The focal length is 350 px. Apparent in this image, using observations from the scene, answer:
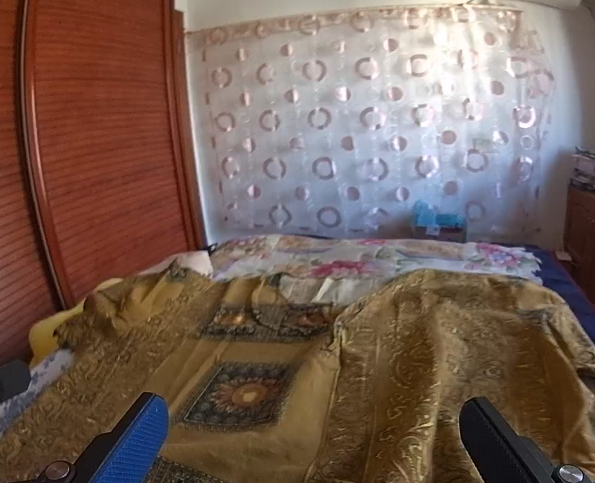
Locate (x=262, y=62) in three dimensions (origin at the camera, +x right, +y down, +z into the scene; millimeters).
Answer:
(-236, -1183, 2082)

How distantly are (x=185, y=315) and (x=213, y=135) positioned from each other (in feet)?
6.907

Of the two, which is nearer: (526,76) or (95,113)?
(95,113)

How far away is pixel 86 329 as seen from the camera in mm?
395

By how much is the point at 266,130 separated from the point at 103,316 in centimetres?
198.5

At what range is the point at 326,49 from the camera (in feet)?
6.417

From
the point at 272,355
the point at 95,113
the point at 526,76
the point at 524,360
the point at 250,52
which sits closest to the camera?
the point at 524,360

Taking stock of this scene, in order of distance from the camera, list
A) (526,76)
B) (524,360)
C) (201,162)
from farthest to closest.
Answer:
(201,162), (526,76), (524,360)

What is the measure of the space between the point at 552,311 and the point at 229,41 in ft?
7.930

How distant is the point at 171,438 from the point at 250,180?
2.191 meters

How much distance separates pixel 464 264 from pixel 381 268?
12.44 inches

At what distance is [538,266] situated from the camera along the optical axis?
3.723 ft

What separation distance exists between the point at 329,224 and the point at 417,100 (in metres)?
0.974

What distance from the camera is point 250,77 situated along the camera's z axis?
213.2 centimetres

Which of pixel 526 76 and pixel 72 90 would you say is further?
pixel 526 76

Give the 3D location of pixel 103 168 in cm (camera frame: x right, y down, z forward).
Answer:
(-62.0, -25.4, 99.7)

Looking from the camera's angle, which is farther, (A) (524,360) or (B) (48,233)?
(B) (48,233)

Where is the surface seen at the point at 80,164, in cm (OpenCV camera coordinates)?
(-65.0, -25.6, 89.9)

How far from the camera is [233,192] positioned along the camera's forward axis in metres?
2.405

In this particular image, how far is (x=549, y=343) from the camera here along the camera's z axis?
0.844ft

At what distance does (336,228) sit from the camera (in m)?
2.266

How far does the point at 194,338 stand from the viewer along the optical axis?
0.383 metres

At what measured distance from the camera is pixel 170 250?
1344 mm
